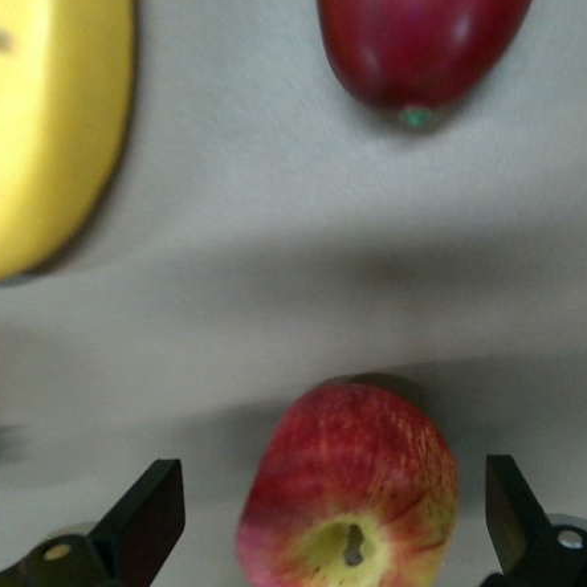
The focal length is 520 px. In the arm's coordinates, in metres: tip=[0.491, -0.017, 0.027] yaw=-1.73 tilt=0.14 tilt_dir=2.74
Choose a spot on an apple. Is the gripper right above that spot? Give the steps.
Apple: pixel (346, 494)
Going straight down, the gripper lands at: (337, 468)
Gap right in the picture ≈ 0.005 m
Gap up in the picture ≈ 0.007 m, ignoring height (the point only appears below the landing spot because of the viewpoint)
Picture right, in the arm's axes = (cos(yaw), sin(yaw)) = (cos(-1.73), sin(-1.73)) = (-0.159, -0.987)
Picture up, in the arm's axes = (-sin(yaw), cos(yaw)) = (0.987, -0.159)
Move = gap right × picture right + gap up × picture up = 0.005 × (-0.159, -0.987) + 0.007 × (0.987, -0.159) = (0.006, -0.006) m
Target = tip + move = (0.491, -0.017) + (0.006, -0.006) = (0.497, -0.023) m
Distance to move = √(0.006² + (-0.006)²) = 0.008 m
Lined up (within 0.02 m)? 0.008 < 0.02, so yes
